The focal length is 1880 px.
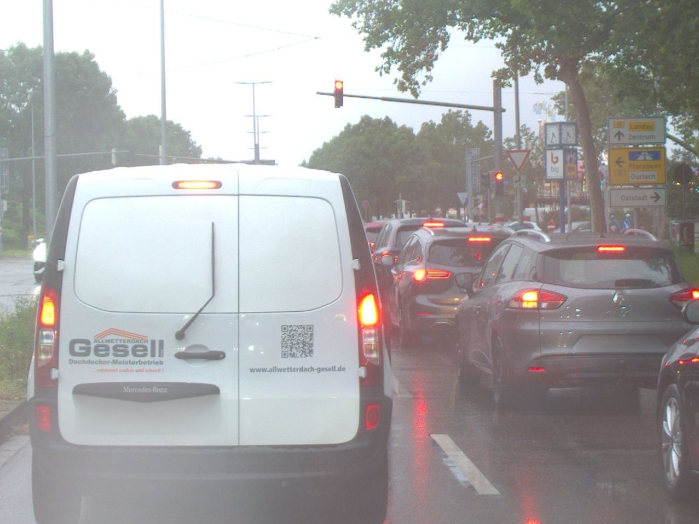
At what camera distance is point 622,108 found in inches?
1849

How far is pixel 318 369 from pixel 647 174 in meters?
39.0

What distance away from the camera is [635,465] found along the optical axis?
1471 cm

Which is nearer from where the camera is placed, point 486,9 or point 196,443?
point 196,443

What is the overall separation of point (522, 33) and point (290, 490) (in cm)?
5007

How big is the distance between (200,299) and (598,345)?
253 inches

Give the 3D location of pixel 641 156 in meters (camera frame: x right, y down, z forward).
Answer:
(7.25, -2.61, 46.95)

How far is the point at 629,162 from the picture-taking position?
154ft

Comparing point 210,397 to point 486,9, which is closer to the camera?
point 210,397

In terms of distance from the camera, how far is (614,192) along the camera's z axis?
154 ft

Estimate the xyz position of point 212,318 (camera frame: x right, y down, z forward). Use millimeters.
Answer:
(-637, 262, 8676)

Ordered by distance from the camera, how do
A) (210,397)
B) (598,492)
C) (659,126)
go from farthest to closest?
(659,126) → (598,492) → (210,397)

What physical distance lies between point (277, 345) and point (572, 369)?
6345 millimetres

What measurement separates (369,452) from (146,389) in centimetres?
108

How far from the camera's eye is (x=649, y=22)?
41.7m

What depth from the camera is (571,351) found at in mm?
14633

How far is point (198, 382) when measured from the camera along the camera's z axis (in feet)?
28.5

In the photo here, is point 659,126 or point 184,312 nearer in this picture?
point 184,312

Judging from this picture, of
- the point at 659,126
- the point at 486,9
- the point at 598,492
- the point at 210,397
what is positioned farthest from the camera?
the point at 486,9

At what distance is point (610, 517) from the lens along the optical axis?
1457cm

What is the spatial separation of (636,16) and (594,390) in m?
27.3

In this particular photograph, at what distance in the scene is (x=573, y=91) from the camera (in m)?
47.1

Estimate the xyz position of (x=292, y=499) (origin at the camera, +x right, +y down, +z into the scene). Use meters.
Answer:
(-0.27, 1.10, 8.72)
